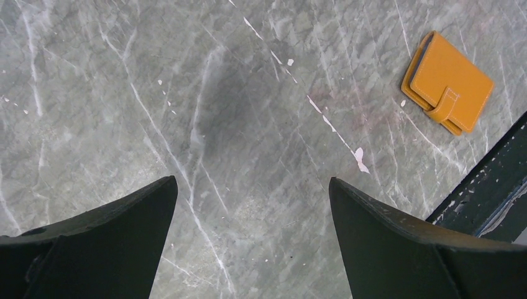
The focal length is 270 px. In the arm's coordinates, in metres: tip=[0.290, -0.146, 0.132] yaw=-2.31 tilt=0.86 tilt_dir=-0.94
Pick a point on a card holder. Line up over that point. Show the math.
Card holder: at (447, 85)
Where the gripper would land: (229, 162)
Offset right in the image: about 0.240 m
Offset up in the image: about 0.084 m
Image right, in the arm's axes = (cos(yaw), sin(yaw)) = (cos(-2.31), sin(-2.31)) = (-0.674, -0.739)
Image up, in the arm's axes = (-sin(yaw), cos(yaw)) = (0.739, -0.674)
Move = offset right * image right + offset up * image up = 0.240 * (-0.674, -0.739) + 0.084 * (0.739, -0.674) = (-0.100, -0.234) m
Goal = tip + move = (0.290, -0.146) + (-0.100, -0.234) = (0.190, -0.380) m
Length of the move = sqrt((-0.100)^2 + (-0.234)^2) = 0.254 m
Lined up already (within 0.02 m)? 0.254 >= 0.02, so no
